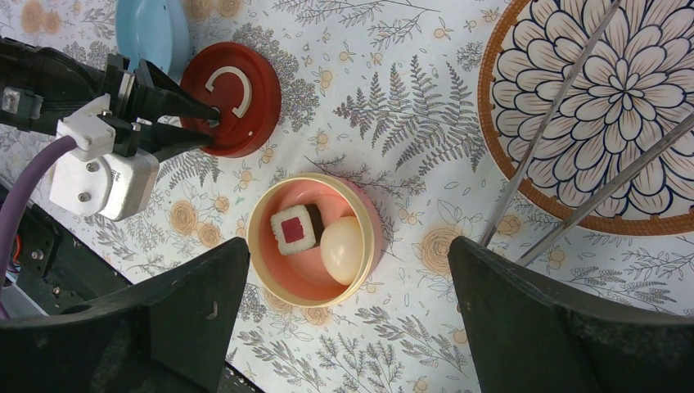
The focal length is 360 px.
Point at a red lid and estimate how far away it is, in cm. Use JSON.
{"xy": [230, 79], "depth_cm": 35.5}
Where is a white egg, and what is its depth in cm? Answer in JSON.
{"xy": [340, 239], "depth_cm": 29.5}
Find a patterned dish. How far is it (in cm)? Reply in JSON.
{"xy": [629, 97], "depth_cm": 25.3}
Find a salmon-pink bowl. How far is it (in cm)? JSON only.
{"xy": [297, 280], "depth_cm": 32.7}
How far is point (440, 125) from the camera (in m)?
0.31
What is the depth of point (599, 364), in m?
0.06
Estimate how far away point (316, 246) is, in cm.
33.6
